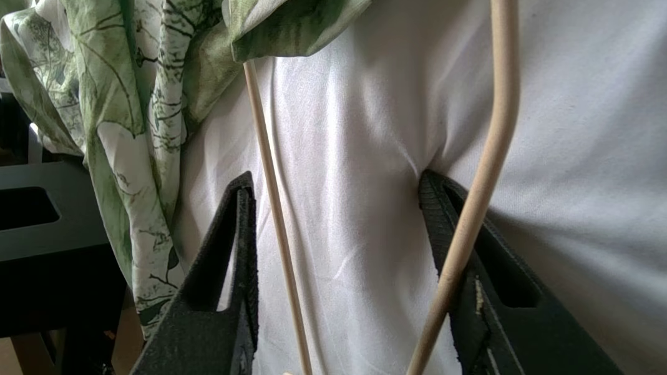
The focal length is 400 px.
Seen from the camera, of the spot at pixel (118, 224) and the spot at pixel (659, 319) the further one is the spot at pixel (118, 224).
Measured from the camera, the spot at pixel (3, 140) is 581 mm away.
For the spot at pixel (49, 88) versus the spot at pixel (159, 294), closer to the camera is the spot at pixel (159, 294).
From where the picture was taken, the spot at pixel (211, 37) is about 157 mm away.
The spot at pixel (288, 246) lies at roughly 159 mm from the camera.
